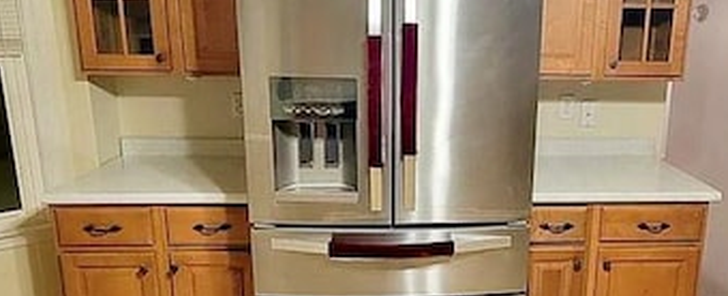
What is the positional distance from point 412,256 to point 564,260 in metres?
0.65

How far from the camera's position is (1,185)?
2620 millimetres

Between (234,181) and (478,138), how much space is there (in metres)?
0.98

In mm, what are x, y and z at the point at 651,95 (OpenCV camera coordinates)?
(1231, -225, 2652)

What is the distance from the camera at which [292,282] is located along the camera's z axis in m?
2.02

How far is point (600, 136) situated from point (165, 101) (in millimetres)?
1822

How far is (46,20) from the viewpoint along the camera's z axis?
8.41 feet

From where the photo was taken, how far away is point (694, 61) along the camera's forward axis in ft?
13.6

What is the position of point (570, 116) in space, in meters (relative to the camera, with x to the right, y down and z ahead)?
(0.88, -0.13, 2.69)

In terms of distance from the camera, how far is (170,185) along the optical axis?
2356mm

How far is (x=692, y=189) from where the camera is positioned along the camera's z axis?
2.17 m

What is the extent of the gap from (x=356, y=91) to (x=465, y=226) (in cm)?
52

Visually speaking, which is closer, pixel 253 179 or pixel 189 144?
pixel 253 179

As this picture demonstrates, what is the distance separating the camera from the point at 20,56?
2.56 meters

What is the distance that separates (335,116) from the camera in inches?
77.2

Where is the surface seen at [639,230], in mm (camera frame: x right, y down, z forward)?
(972, 291, 2181)

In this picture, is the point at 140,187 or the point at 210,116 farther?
the point at 210,116

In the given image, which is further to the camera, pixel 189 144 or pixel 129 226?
pixel 189 144

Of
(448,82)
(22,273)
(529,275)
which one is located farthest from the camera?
(22,273)

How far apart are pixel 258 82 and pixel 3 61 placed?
1.20 m

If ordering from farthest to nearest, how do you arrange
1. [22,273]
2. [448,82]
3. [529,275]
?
[22,273] > [529,275] > [448,82]

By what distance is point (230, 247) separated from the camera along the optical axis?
2.27 m

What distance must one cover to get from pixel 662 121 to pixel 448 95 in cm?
135
